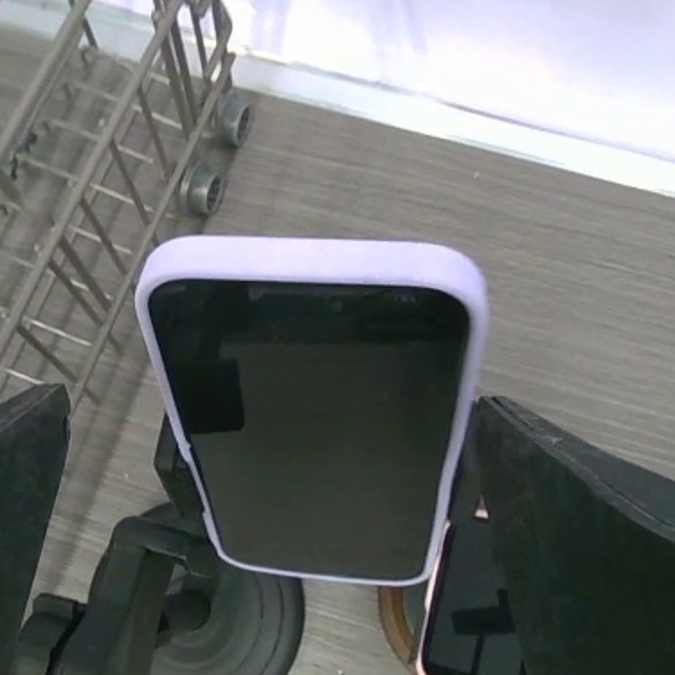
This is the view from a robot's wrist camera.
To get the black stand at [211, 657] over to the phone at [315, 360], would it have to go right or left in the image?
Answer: right
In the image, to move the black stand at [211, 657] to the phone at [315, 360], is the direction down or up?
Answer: up
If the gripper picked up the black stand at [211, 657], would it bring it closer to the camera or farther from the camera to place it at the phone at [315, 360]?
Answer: closer
